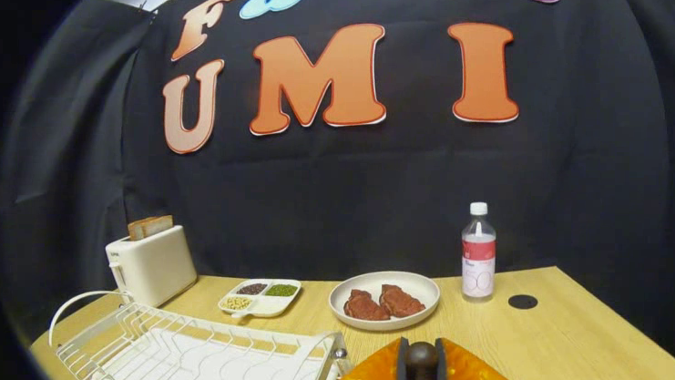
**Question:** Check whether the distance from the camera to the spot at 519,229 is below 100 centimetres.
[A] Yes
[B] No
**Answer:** A

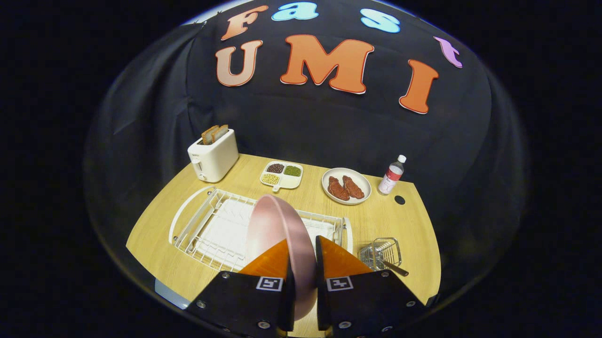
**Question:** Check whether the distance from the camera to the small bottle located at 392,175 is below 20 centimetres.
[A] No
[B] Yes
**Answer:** A

